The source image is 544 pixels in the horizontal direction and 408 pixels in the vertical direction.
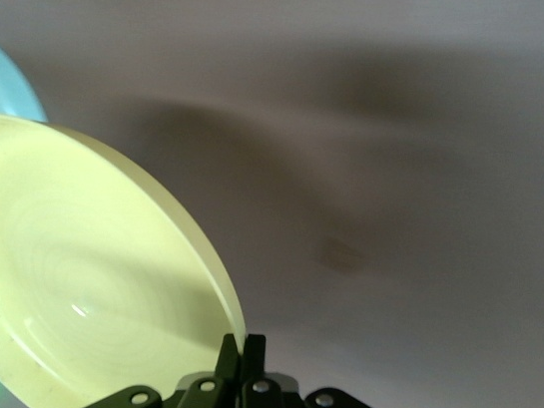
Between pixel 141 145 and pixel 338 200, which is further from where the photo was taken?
pixel 141 145

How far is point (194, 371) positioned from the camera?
0.584 ft

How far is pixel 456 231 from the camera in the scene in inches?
9.07

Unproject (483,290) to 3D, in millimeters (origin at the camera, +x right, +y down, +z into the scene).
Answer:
(132, 54, 238)

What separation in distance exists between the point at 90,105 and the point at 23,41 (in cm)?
7.0

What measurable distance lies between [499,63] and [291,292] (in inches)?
7.70

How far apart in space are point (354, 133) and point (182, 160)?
0.126m

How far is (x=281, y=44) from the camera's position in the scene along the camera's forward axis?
0.741 feet

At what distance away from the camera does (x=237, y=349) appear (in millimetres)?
142

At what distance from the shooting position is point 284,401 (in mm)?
114

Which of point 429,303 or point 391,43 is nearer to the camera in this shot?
point 391,43

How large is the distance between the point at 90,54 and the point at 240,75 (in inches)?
4.66

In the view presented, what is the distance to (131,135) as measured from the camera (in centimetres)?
29.1

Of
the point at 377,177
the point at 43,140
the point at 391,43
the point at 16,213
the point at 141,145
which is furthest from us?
the point at 141,145

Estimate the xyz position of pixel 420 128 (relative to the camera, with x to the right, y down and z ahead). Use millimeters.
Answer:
(83, -42, 216)

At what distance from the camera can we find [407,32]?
7.92 inches

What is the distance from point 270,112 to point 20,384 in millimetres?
205

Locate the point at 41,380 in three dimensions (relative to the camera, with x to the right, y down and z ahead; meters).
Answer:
(-0.122, 0.094, 0.200)

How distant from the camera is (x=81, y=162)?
15.0 centimetres

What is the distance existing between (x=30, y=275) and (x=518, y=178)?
0.260 m

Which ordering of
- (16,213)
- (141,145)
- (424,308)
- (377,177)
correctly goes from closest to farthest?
(16,213) < (377,177) < (424,308) < (141,145)

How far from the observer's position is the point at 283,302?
298 millimetres
